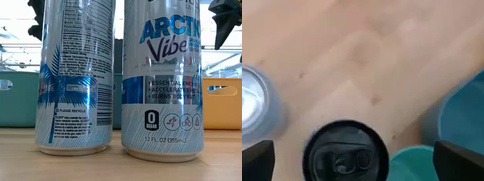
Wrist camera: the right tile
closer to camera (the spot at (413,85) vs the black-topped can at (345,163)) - The black-topped can at (345,163)
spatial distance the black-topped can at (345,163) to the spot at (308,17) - 23.2 cm
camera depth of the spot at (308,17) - 33.3 cm
